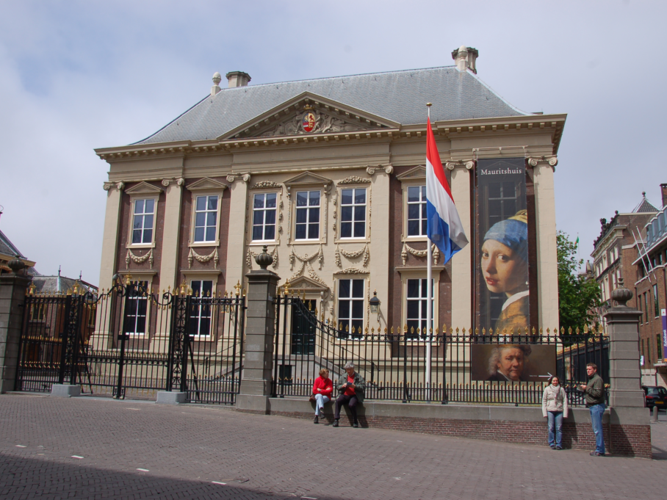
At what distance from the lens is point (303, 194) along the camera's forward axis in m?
27.9

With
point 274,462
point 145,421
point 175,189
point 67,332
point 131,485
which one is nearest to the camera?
point 131,485

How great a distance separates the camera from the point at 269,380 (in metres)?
14.2

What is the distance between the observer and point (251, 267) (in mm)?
27807

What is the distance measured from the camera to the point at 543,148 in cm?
2495

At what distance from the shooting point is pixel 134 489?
6855 mm

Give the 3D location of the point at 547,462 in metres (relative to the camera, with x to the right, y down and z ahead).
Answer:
(3.88, 3.86, 10.60)

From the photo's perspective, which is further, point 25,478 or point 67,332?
point 67,332

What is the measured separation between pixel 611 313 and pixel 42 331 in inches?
594

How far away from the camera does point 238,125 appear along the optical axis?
30.7 meters

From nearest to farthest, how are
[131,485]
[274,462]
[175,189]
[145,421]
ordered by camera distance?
[131,485]
[274,462]
[145,421]
[175,189]

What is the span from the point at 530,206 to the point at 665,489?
17.2m

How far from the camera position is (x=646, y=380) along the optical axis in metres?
54.4

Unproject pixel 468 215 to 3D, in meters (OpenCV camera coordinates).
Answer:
(5.85, -1.50, 25.43)

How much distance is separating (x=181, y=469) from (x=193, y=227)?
864 inches

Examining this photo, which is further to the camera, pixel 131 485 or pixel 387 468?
pixel 387 468

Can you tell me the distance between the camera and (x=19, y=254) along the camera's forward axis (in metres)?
53.1

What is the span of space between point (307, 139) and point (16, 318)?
1507 cm

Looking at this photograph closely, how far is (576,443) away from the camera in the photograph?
12.3 meters

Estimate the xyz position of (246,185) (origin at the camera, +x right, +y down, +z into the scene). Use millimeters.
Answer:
(-4185, -3114, 28439)

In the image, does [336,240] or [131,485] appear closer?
[131,485]

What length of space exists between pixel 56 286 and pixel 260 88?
30.4 m

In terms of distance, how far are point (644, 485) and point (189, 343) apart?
10.5m
